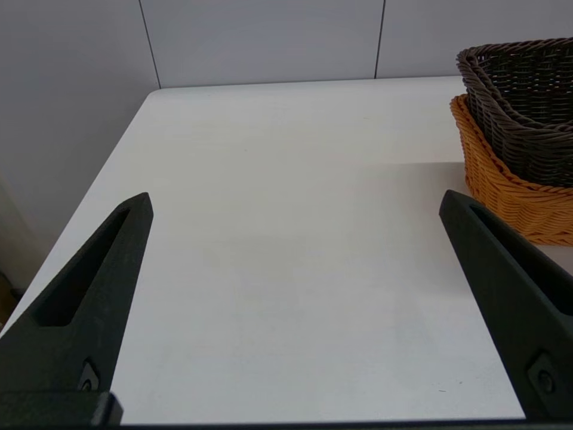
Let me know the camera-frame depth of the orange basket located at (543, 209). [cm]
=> 33.8
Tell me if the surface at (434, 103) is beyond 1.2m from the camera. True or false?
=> false
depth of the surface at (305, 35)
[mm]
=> 648
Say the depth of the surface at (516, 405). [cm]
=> 26.9
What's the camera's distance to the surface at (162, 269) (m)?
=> 0.364
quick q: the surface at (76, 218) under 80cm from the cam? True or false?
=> true
